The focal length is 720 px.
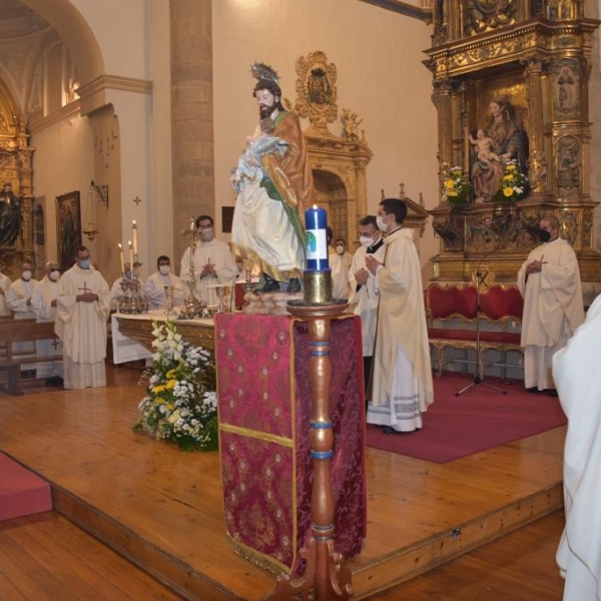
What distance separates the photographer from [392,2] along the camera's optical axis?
55.0 ft

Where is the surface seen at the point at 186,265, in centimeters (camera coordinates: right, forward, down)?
(-154, 972, -47)

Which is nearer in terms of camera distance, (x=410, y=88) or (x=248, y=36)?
(x=248, y=36)

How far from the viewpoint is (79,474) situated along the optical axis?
5223mm

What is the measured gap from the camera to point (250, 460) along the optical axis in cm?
363

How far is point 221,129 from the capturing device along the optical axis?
1329 centimetres

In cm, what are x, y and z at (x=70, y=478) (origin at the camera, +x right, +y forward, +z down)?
(-165, 514, 128)

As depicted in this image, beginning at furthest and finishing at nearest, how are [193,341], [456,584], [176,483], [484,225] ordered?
[484,225]
[193,341]
[176,483]
[456,584]

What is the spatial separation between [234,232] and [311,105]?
432 inches

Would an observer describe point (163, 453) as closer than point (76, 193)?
Yes

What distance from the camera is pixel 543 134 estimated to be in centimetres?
1002

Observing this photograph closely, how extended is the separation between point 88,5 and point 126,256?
4.41 meters

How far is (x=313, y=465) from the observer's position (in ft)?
11.1

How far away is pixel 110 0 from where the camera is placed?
12.6 metres

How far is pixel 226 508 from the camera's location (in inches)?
151

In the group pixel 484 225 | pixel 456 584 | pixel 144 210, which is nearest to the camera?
pixel 456 584

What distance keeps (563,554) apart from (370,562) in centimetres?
110

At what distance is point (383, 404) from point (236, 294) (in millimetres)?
1787

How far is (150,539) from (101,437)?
8.35 feet

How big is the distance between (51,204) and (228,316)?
16110 millimetres

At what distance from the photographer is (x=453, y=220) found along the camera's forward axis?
10.9 m

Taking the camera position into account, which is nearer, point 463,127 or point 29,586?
point 29,586

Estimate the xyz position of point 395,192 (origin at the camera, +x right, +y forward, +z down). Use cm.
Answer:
(221, 1673, -252)
